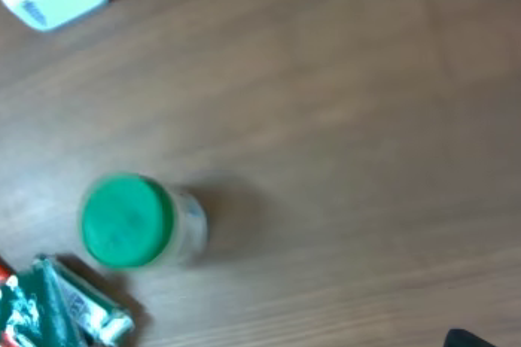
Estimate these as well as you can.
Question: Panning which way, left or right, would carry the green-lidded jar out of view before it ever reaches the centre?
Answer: Right

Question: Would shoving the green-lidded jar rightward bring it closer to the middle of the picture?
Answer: Yes

